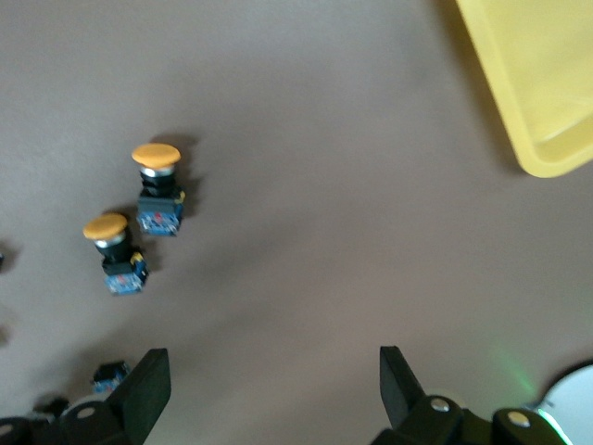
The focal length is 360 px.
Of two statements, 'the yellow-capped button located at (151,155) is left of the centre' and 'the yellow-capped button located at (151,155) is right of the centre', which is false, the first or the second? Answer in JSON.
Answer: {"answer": "the second"}
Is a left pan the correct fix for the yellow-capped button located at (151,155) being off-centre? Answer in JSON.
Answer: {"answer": "yes"}
